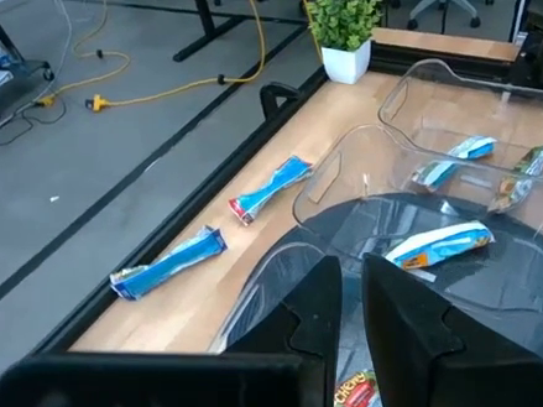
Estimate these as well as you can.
| farther target (the point at (29, 339), the point at (471, 349)) | the point at (29, 339) |
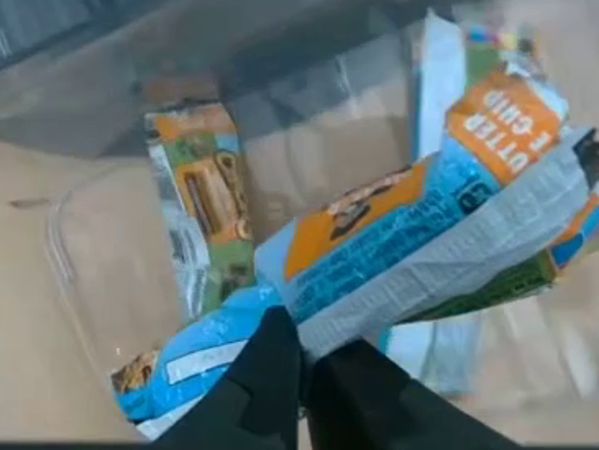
| farther target (the point at (268, 248), the point at (394, 409)) | the point at (268, 248) |
